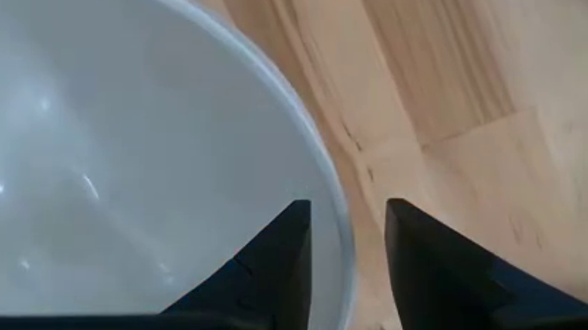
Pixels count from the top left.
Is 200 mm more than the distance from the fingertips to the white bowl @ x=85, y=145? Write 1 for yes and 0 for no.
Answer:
1
